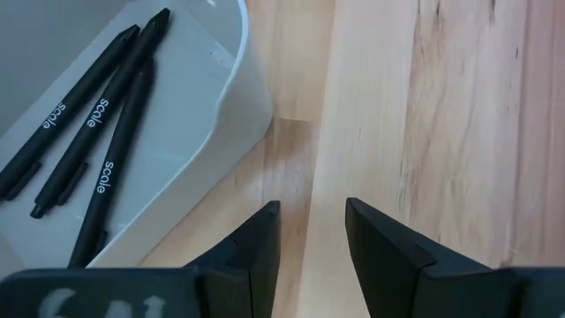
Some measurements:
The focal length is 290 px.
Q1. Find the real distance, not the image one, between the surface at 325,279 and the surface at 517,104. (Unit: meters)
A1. 0.128m

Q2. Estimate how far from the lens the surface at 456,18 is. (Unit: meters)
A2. 0.147m

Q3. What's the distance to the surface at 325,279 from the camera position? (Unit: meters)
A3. 0.143m

